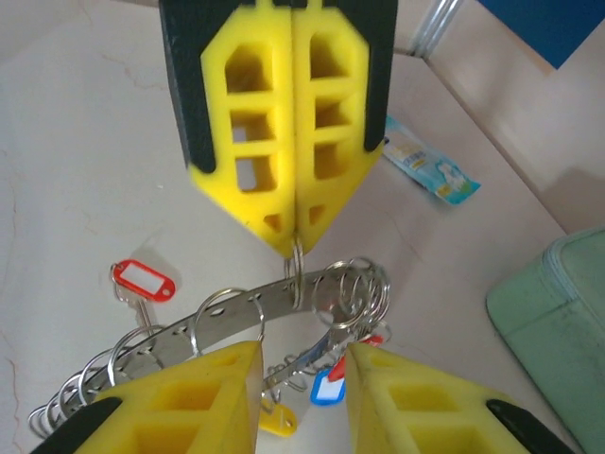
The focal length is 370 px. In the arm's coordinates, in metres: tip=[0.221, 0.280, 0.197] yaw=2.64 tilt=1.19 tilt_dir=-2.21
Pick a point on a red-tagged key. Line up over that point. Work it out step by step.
Red-tagged key: pixel (135, 276)
Going straight down, the gripper lands: below the picture
Error right in the picture ≈ -0.073 m
Error up in the picture ≈ 0.117 m
Picture right, in the arm's axes = (cos(yaw), sin(yaw)) = (cos(2.64), sin(2.64)) = (-0.877, 0.481)
Picture up, in the arm's axes = (-sin(yaw), cos(yaw)) = (-0.481, -0.877)
Move = error right * picture right + error up * picture up = -0.073 * (-0.877, 0.481) + 0.117 * (-0.481, -0.877) = (0.008, -0.138) m
Goal = tip + move = (0.221, 0.280) + (0.008, -0.138) = (0.229, 0.142) m
Distance to move = sqrt(0.008^2 + (-0.138)^2) = 0.138 m
Lined up before moving (within 0.02 m)? 0.138 >= 0.02, so no
